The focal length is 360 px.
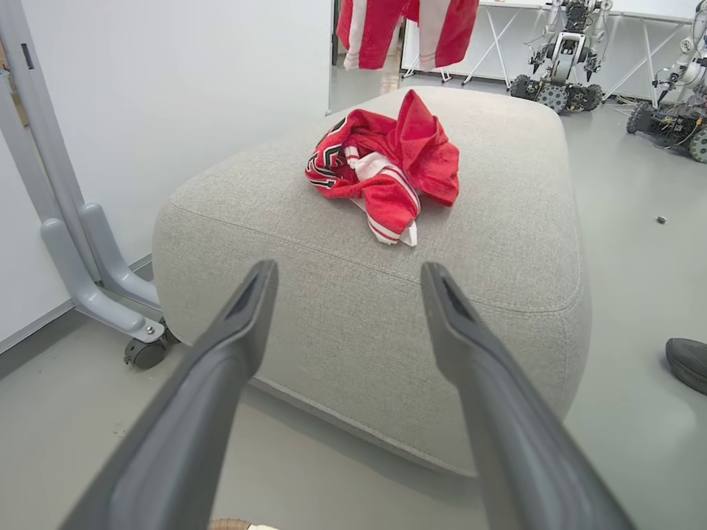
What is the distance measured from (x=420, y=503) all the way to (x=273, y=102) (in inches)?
40.51

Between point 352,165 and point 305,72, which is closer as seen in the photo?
point 352,165

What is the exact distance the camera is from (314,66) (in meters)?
1.195

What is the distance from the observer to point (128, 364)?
625mm

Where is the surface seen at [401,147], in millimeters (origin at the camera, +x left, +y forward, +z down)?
(-50, 375, -124)

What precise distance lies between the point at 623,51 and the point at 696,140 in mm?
1509

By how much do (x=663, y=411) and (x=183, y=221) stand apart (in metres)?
0.840

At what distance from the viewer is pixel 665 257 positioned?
3.495 ft

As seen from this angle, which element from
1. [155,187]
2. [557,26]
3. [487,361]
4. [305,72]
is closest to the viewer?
[487,361]

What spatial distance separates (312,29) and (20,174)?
0.952m

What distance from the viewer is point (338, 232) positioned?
39.1cm

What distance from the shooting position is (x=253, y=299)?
8.8cm

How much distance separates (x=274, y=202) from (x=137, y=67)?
1.536 ft

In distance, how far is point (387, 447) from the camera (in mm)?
474

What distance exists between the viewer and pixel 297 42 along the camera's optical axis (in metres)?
1.063

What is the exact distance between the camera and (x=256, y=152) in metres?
0.541

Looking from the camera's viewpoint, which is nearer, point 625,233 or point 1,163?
point 1,163

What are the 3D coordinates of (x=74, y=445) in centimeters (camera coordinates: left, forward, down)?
(41.0, 50.3, 26.7)

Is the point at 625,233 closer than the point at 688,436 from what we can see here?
No

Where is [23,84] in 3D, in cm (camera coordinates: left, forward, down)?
(48.5, 47.8, -26.6)

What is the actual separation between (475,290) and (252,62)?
0.879m

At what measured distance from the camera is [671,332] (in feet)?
2.630

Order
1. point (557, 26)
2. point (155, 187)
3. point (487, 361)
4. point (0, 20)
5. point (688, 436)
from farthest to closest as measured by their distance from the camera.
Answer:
point (557, 26)
point (155, 187)
point (688, 436)
point (0, 20)
point (487, 361)
